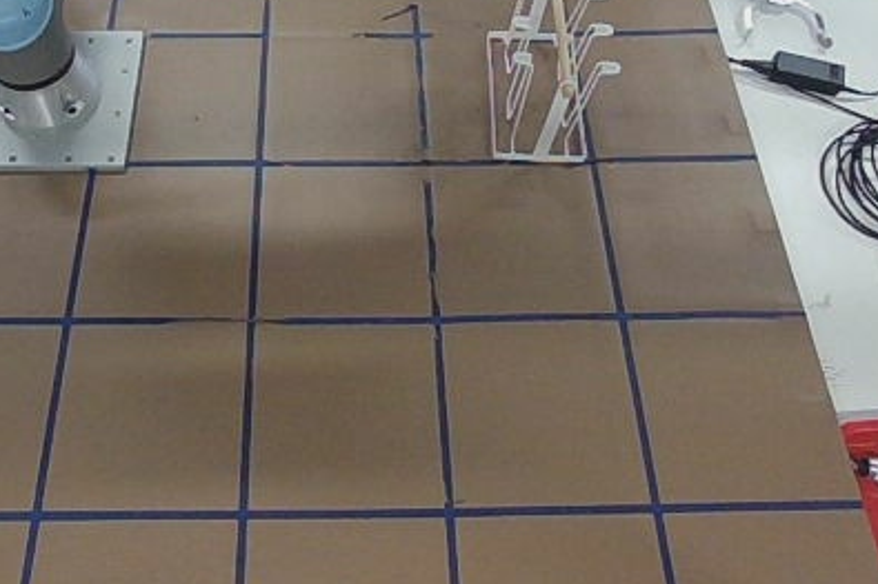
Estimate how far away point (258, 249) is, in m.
1.115
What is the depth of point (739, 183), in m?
1.155
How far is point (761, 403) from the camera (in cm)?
100.2
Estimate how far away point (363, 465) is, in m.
0.974
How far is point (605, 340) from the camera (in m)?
1.044
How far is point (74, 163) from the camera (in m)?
1.179
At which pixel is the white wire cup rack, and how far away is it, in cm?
(539, 89), 123.4 cm
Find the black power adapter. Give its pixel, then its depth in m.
(794, 67), 1.334 m
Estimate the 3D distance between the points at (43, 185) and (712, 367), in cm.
92.7
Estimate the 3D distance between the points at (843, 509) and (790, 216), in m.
0.442
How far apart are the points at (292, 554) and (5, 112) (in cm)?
73.0
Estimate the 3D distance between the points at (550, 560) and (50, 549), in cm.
56.4
